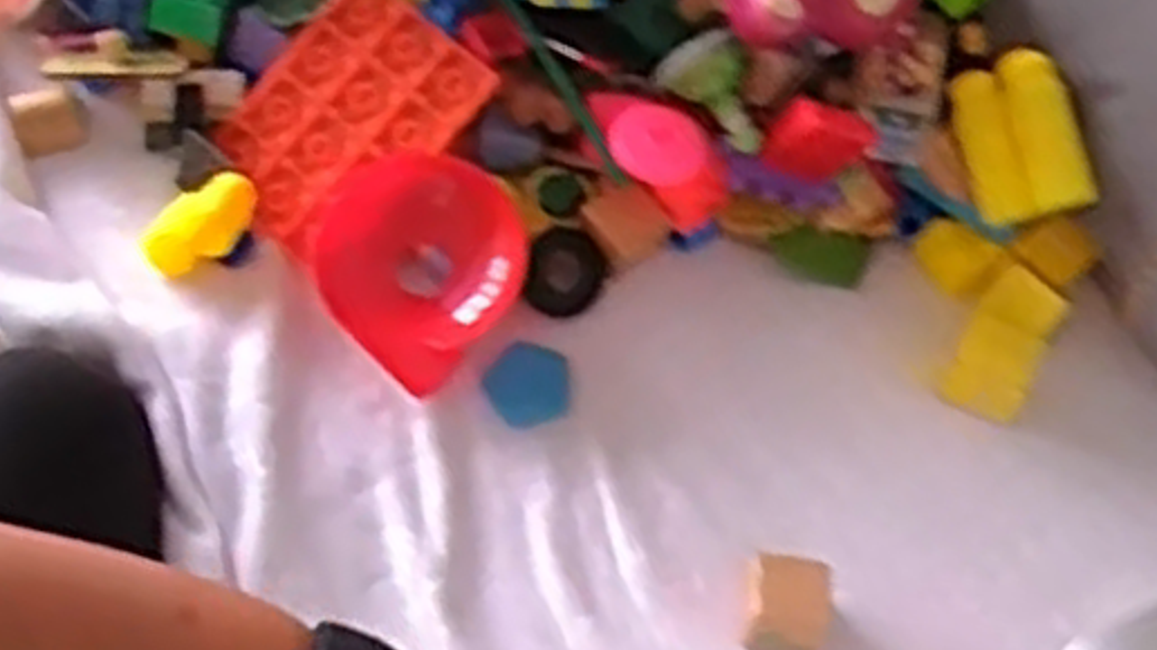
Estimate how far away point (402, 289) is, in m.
0.666
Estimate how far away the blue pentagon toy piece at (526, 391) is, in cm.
68.2
